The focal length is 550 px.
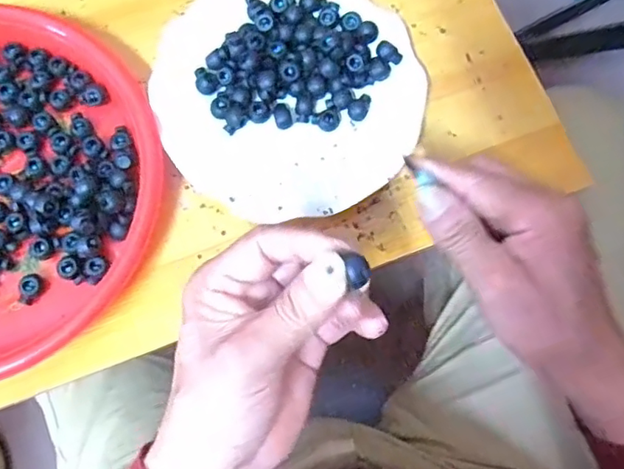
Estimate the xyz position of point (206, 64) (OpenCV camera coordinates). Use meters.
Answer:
(-0.075, -0.120, 0.378)

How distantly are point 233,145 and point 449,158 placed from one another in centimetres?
15.5

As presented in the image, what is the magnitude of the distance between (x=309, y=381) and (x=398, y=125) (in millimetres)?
193

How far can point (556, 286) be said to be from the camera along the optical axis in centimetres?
26.8

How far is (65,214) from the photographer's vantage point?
13.46 inches

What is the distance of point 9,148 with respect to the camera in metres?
0.36

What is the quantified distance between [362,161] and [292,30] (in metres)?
0.10

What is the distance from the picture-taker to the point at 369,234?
38.2 cm

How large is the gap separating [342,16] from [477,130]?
12.8cm

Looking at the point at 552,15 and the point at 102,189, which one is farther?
the point at 552,15

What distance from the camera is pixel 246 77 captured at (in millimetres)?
369

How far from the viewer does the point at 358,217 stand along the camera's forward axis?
0.38m

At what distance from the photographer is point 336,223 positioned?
38.2 centimetres

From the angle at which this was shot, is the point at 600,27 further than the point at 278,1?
Yes

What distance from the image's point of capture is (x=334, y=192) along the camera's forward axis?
0.37 meters

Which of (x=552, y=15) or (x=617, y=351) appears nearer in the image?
(x=617, y=351)

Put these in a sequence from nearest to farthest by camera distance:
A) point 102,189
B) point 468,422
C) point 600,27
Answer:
point 102,189 < point 468,422 < point 600,27

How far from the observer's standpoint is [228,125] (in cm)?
37.8

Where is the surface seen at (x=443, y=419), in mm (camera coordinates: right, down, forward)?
(105, 149, 457)

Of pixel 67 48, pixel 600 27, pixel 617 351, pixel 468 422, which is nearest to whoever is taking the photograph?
pixel 617 351

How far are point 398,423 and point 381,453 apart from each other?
7.6 cm

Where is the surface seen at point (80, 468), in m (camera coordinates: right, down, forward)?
(-0.184, 0.185, 0.429)

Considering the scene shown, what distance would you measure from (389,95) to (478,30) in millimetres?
99
